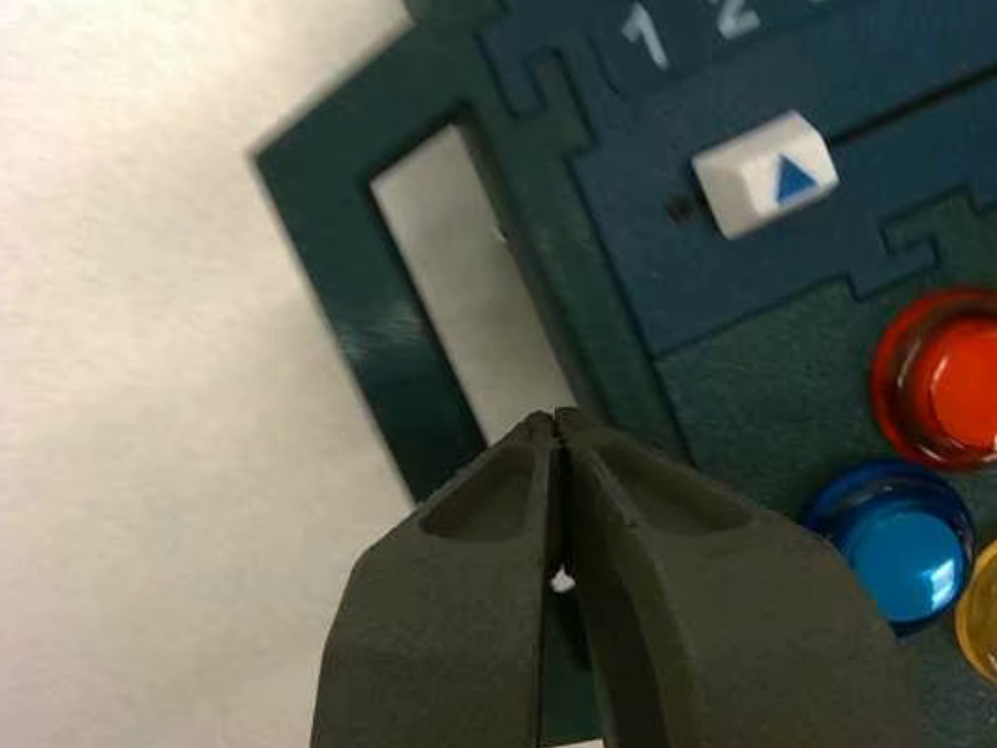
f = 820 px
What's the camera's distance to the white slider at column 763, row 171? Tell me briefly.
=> The distance between the lens and the white slider at column 763, row 171 is 12.9 cm.
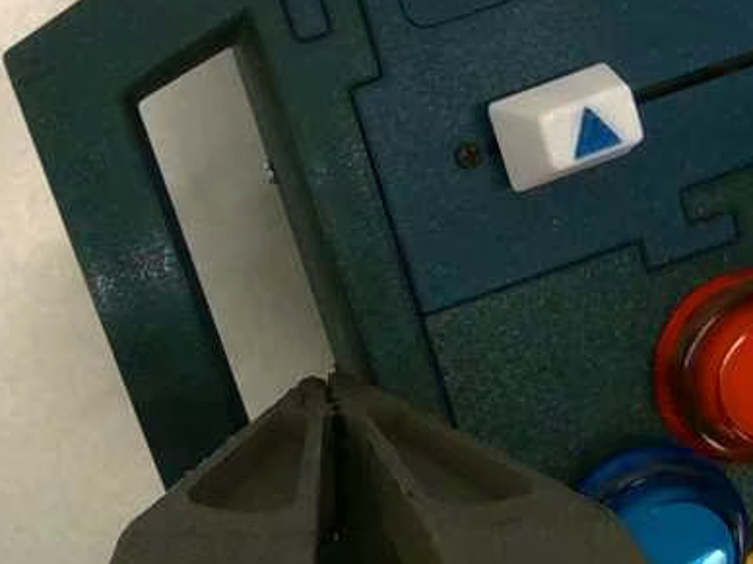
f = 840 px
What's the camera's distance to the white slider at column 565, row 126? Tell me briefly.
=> The distance between the lens and the white slider at column 565, row 126 is 11.9 cm.
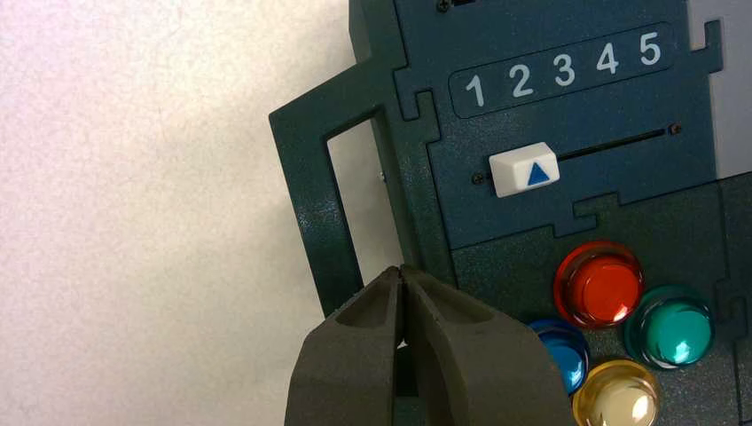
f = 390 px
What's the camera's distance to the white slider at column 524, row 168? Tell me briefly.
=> The distance between the lens and the white slider at column 524, row 168 is 11.6 cm.
